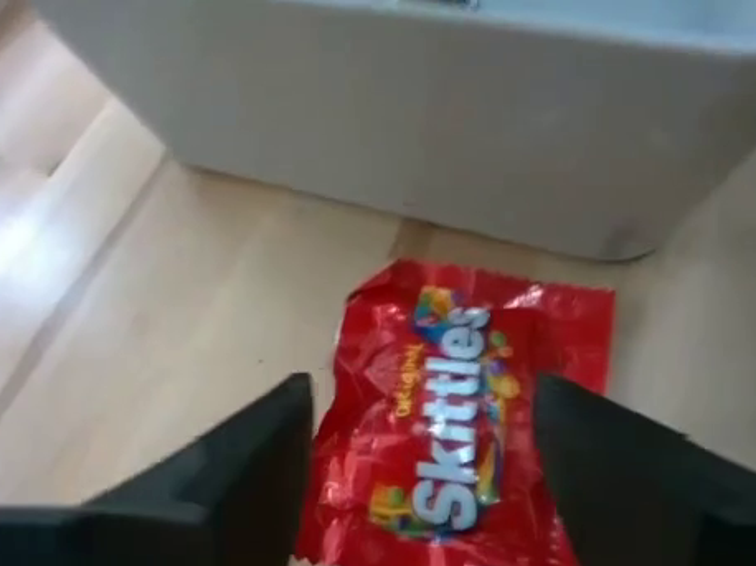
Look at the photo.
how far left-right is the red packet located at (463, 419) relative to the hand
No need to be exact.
Right: 1 cm

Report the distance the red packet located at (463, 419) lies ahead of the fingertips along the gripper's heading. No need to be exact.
2 cm

